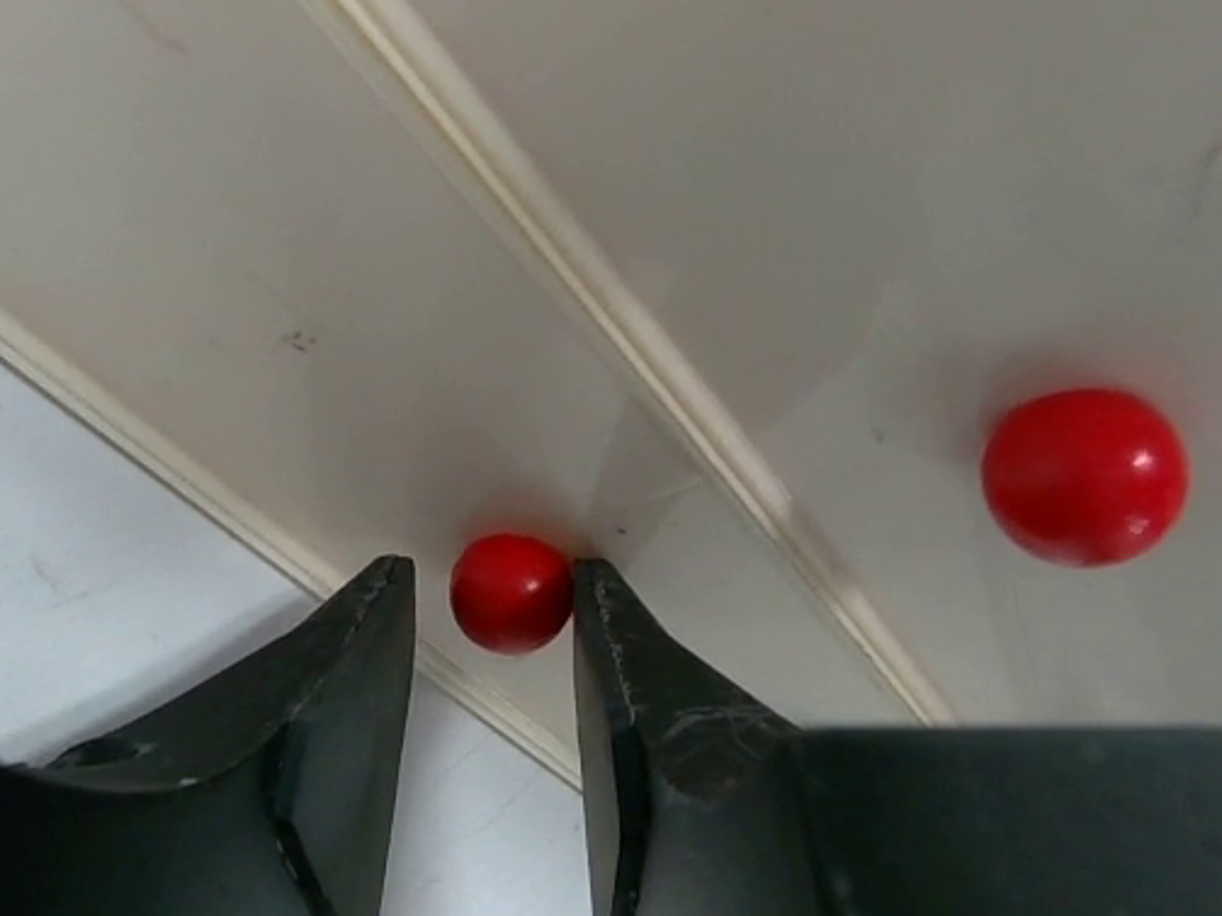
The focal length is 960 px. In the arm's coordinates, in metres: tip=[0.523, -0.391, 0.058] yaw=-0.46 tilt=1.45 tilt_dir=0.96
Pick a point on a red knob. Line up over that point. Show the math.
Red knob: pixel (1084, 472)
Going straight down, the gripper lands at: (489, 578)
Offset right in the picture ≈ -0.001 m
Offset up in the picture ≈ -0.009 m, after correcting for the viewing angle (in raw pixels, the point is above the landing spot)
Picture right, in the arm's axes = (cos(yaw), sin(yaw)) = (cos(-0.46), sin(-0.46)) = (0.896, -0.444)
Picture up, in the arm's axes = (-sin(yaw), cos(yaw)) = (0.444, 0.896)
Move = offset right × picture right + offset up × picture up = -0.001 × (0.896, -0.444) + (-0.009) × (0.444, 0.896) = (-0.005, -0.008) m
Target = tip + move = (0.523, -0.391) + (-0.005, -0.008) = (0.518, -0.399) m
Distance to move = √((-0.005)² + (-0.008)²) = 0.009 m
Lined up to begin with (within 0.02 m)? 0.009 < 0.02, so yes
